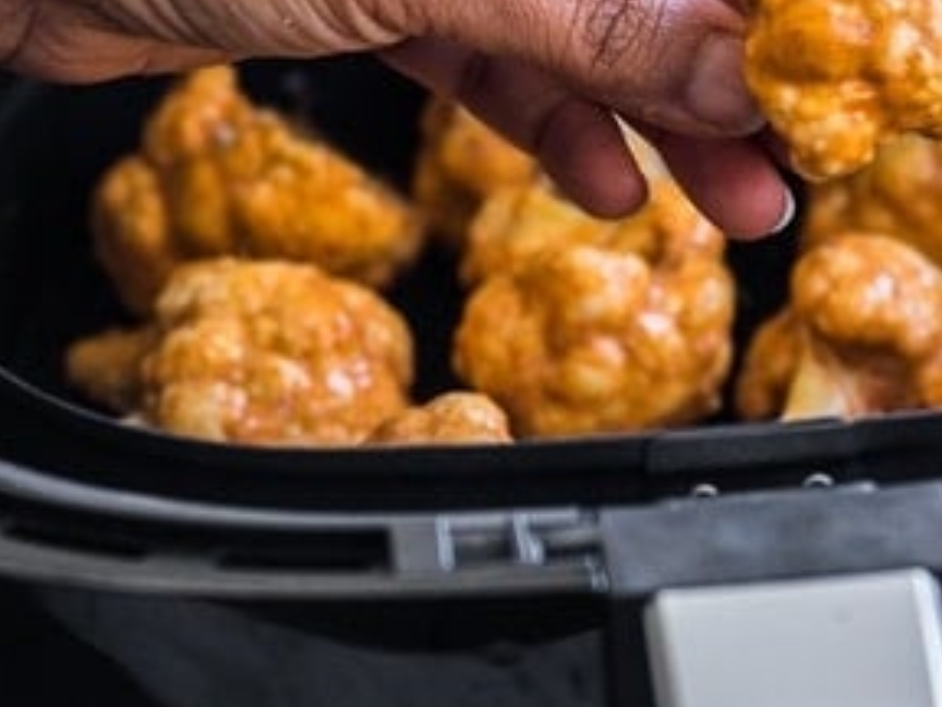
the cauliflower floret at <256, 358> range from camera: 0.93 metres
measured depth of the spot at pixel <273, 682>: 0.79 metres
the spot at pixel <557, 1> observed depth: 0.88 metres
